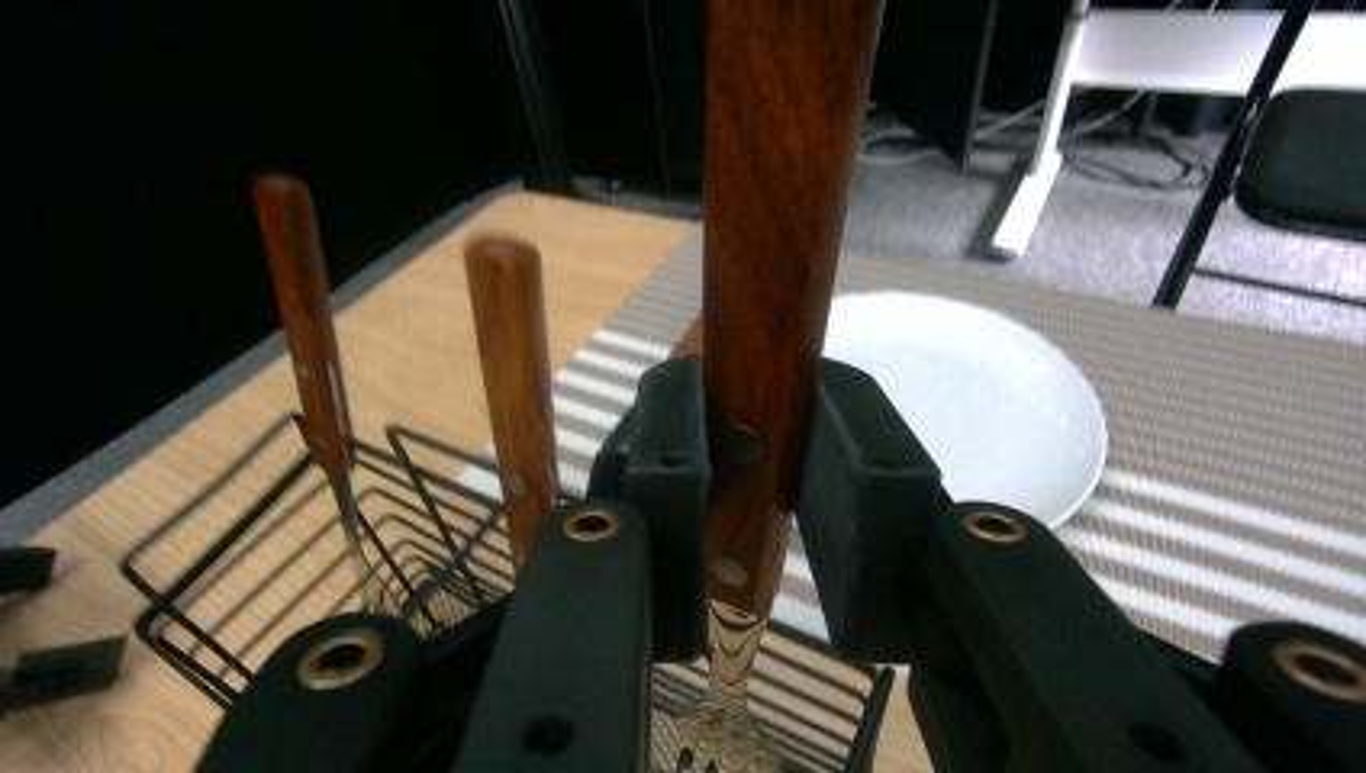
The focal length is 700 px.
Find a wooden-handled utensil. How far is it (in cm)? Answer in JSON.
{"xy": [500, 262], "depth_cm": 14.3}
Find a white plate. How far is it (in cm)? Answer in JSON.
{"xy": [993, 394], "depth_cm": 39.5}
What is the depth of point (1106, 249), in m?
1.49
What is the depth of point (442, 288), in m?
0.55
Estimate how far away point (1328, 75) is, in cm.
116.9
